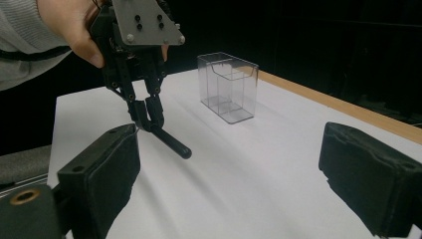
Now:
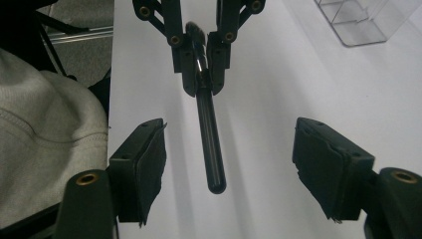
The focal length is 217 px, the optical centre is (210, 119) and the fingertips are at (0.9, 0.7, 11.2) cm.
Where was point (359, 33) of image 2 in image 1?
[236, 115]
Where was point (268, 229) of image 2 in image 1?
out of view
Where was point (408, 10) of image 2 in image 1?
[253, 97]
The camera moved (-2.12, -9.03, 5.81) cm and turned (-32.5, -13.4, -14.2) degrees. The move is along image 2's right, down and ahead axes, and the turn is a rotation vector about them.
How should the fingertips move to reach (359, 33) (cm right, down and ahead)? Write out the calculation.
Match in image 1: (236, 115)
Lens distortion: small
With the camera's turn undone = (236, 115) rotated by (32.5, 13.4, 14.2) degrees = (320, -12)
Disparity in y = -12 - 33 = -45 px
Pixels from centre = -12 - 119 = -131 px
Depth = (focal length · move down - pixels from centre · move ahead) / disparity = (217 · (-9.03) - (-131) · 5.81) / (-45) = (-1959.51 - (-761.11)) / (-45) = -1198.4 / (-45) = 26.6 cm
Right of the camera ≈ 18.5 cm
Down from the camera ≈ -10.7 cm
Offset = (right, down, depth) - fingertips = (18.5, -10.7, 26.6) - (0.9, 0.7, 11.2) = (17.6, -11.4, 15.4) cm
Would the fingertips close on that exact spot? no
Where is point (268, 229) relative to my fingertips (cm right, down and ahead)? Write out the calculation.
Match in image 1: out of view, so can't triangulate
Depth by eye ≈ 17.5 cm
Right of the camera = (x - centre x) · depth / focal length = (268 - 210) · 17.5 / 217 = 4.7 cm
Down from the camera = (y - centre y) · depth / focal length = (229 - 119) · 17.5 / 217 = 8.9 cm
Offset = (right, down, depth) - fingertips = (4.7, 8.9, 17.5) - (0.9, 0.7, 11.2) = (3.8, 8.2, 6.3) cm
Would the fingertips close on that exact spot? no
